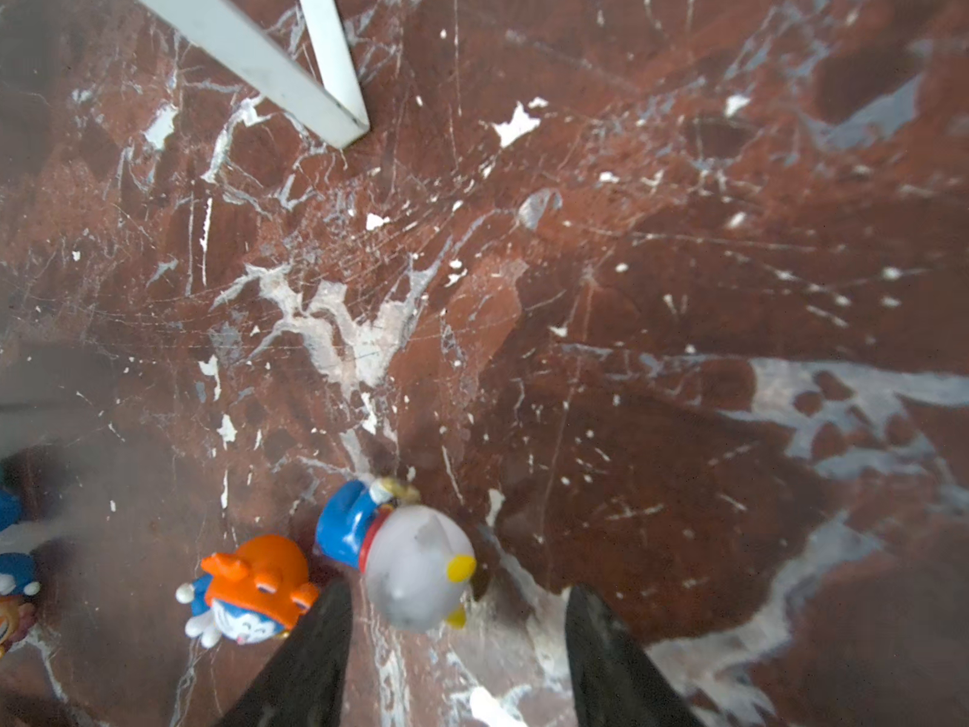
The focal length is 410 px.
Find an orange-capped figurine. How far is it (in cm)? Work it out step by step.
Position in the image: (252, 594)
Edge pixels: (230, 553), (262, 640)
Size in the image = √((262 - 230)² + (640 - 553)²) = 93 px
True size ≈ 2.8 cm
Distance from the camera = focal length · true size / size in the image = 410 · 2.8 / 93 = 12.3 cm
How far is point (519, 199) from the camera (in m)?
0.114
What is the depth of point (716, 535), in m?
0.095
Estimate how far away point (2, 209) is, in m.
0.228
